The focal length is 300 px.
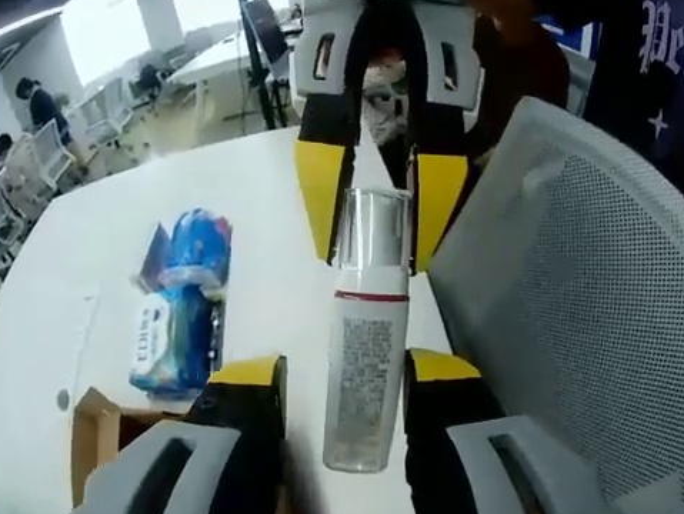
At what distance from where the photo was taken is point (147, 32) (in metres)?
2.99

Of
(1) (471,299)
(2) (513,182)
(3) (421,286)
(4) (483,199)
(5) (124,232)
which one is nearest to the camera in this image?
(2) (513,182)

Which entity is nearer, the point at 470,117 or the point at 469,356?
the point at 470,117

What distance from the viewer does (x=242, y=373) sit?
0.09 metres

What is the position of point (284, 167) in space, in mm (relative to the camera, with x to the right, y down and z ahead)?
(-119, -184, 603)

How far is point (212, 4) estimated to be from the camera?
3.00m

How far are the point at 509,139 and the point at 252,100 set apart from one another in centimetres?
284.6

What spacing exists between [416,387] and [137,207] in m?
0.73

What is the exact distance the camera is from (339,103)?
0.11m

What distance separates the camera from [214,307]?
39.7cm

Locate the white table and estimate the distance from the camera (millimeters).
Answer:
[266, 192], 557 millimeters

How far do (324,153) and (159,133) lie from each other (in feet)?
12.09

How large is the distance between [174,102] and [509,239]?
458.2cm

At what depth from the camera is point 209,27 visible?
122.90 inches

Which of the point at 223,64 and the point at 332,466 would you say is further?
the point at 223,64

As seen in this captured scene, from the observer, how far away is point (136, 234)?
529 millimetres

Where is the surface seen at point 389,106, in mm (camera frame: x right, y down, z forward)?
(325, -1010, 1852)

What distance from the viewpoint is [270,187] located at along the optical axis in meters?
0.56
